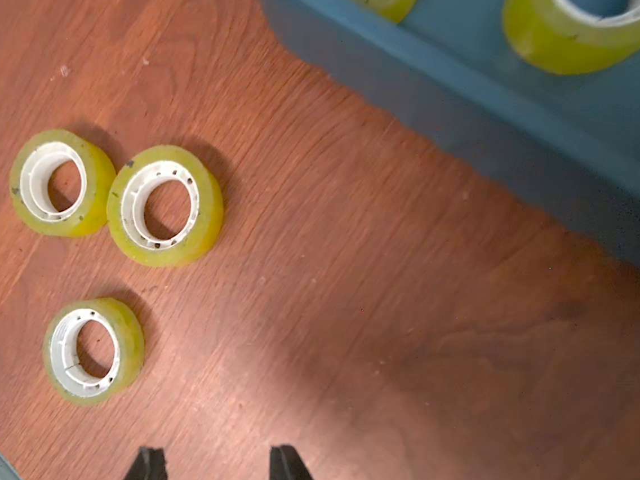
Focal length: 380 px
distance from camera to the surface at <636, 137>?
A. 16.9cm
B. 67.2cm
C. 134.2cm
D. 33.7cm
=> A
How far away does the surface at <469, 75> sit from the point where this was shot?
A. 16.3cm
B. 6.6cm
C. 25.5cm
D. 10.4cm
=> D
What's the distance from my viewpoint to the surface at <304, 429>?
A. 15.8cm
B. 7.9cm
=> A
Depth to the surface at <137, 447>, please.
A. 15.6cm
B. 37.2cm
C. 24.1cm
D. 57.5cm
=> A
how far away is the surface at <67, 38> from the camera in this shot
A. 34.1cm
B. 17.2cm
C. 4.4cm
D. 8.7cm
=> B
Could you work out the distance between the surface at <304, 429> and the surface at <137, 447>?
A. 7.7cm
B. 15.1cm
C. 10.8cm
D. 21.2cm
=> A
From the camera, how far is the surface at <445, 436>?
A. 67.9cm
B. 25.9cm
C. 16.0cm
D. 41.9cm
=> C
